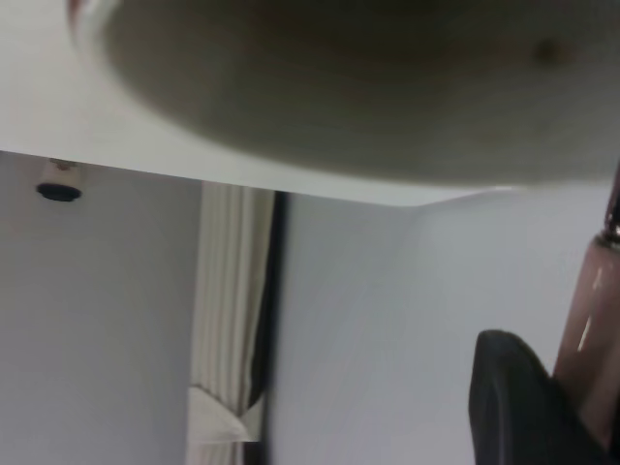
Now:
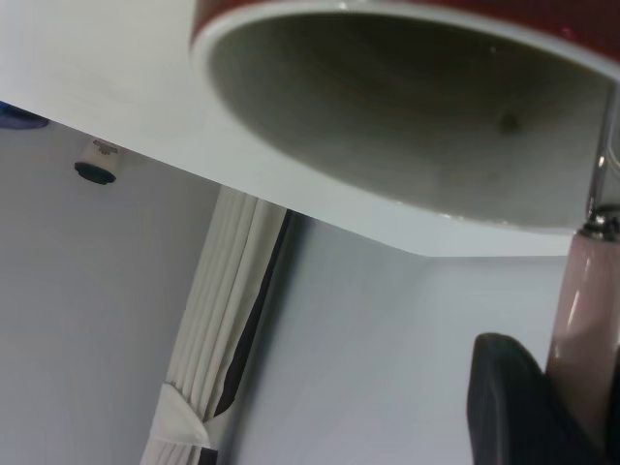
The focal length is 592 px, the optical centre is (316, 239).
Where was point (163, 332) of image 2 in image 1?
[177, 337]
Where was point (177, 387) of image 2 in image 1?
[204, 387]
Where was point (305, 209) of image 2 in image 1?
[290, 185]
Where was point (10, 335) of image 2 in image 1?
[25, 374]
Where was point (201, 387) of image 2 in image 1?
[227, 383]
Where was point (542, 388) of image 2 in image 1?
on the gripper
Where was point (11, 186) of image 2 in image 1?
out of view
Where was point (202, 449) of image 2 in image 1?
[243, 443]
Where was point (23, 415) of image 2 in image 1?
[59, 449]
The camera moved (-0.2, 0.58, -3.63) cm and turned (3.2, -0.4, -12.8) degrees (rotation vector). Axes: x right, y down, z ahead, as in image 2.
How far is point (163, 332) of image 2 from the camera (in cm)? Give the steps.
In image 1: (177, 337)
Lens distortion: small
Without the rotation = (177, 337) rotated by (-3.2, 0.4, 12.8) degrees = (158, 338)
Disparity in y = 338 - 332 = 6 px, too small to triangulate
Depth ≈ 140.1 cm
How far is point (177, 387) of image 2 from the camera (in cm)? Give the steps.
In image 1: (204, 387)
Lens distortion: small
Without the rotation = (204, 387) rotated by (-3.2, 0.4, 12.8) degrees = (173, 394)
Disparity in y = 394 - 387 = 7 px, too small to triangulate
Depth ≈ 123.4 cm
